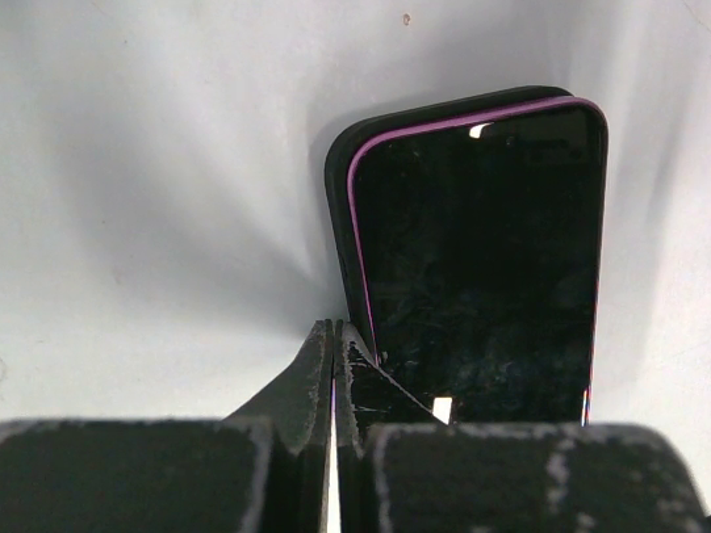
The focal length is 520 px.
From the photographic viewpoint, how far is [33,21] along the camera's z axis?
0.104 metres

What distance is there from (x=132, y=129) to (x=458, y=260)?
0.091m

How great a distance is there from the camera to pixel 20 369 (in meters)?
0.126

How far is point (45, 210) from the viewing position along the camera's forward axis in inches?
4.60

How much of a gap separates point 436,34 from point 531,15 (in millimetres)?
30

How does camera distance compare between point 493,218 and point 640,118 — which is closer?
point 493,218

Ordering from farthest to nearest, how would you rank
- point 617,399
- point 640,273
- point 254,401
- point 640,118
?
1. point 617,399
2. point 640,273
3. point 640,118
4. point 254,401

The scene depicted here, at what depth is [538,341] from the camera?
16.7cm

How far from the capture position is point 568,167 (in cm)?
14.8

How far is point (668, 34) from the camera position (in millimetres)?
162

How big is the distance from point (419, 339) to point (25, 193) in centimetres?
10.8

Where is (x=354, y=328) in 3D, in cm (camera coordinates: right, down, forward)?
(0.0, 1.7, 14.0)

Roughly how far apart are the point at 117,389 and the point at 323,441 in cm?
9.1

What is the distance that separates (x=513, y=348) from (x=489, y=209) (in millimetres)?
48

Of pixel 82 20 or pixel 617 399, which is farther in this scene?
pixel 617 399

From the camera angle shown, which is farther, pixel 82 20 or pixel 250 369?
pixel 250 369

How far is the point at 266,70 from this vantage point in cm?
12.4

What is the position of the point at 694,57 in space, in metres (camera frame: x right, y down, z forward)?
(0.109, -0.068, 0.169)

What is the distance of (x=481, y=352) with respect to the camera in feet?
0.524

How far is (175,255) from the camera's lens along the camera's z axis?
13.1cm

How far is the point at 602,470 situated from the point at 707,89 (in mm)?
189

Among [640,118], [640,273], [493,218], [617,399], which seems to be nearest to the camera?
[493,218]

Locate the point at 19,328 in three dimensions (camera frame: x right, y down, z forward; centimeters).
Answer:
(-8.3, 1.5, 12.3)
